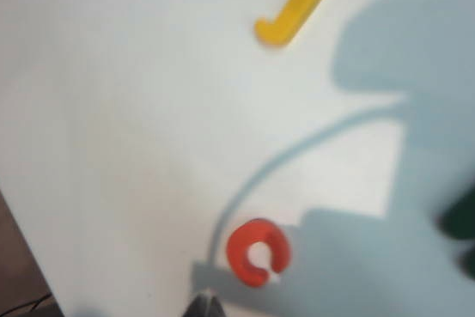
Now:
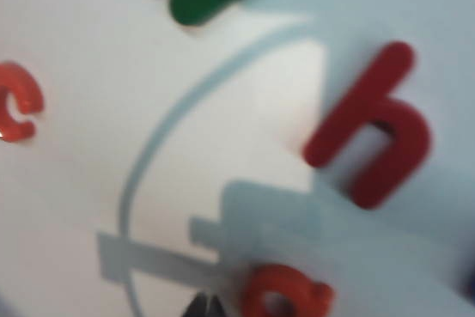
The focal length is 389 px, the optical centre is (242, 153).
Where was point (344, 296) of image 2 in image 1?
out of view
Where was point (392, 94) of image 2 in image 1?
out of view
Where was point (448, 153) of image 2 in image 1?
out of view
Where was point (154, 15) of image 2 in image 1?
[426, 245]
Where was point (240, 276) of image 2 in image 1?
out of view
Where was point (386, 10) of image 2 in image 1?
out of view
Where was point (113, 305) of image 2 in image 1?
out of view
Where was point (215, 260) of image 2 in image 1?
out of view
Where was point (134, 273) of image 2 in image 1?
out of view
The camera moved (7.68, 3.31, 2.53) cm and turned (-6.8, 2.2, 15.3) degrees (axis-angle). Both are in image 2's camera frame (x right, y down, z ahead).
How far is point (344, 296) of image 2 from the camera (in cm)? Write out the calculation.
In image 1: out of view, so can't triangulate
Depth ≈ 9.9 cm
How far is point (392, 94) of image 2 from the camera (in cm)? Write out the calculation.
In image 1: out of view, so can't triangulate
Depth ≈ 8.1 cm
